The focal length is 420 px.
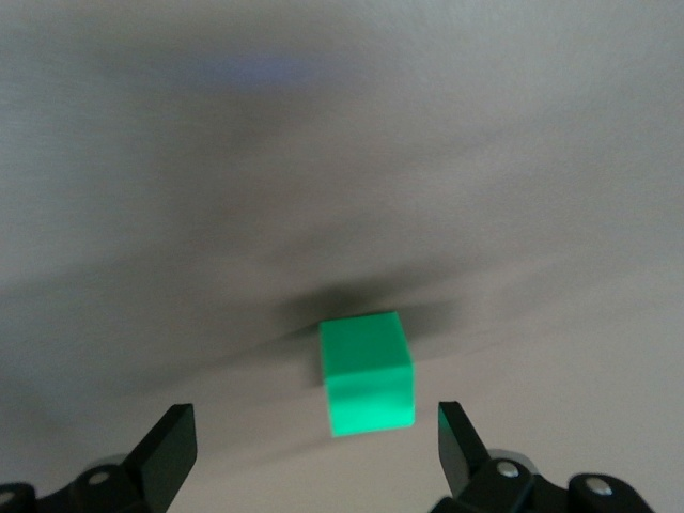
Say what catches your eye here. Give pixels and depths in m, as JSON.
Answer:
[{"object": "green cube", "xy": [368, 372], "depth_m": 0.161}]

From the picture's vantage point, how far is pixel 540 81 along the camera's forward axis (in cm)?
15.2

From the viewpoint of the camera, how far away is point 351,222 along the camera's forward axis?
6.80 inches

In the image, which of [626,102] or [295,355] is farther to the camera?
[295,355]

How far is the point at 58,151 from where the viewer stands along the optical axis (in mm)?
147

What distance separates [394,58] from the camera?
0.470 ft

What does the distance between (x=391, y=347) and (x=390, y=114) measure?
0.303 feet

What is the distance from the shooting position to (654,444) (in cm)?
27.5

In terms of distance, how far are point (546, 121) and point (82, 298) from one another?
0.205 metres

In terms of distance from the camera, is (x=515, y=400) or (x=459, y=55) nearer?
(x=459, y=55)

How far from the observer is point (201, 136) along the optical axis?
150mm

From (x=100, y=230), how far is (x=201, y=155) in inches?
2.07

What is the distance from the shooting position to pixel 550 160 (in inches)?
6.61

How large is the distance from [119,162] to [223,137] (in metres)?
0.040

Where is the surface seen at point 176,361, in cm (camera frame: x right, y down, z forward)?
(-8.1, 5.0, 20.0)

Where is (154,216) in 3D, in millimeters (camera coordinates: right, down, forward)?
(-75, -17, 163)

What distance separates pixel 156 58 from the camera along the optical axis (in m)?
0.136

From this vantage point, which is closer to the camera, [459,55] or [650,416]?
[459,55]
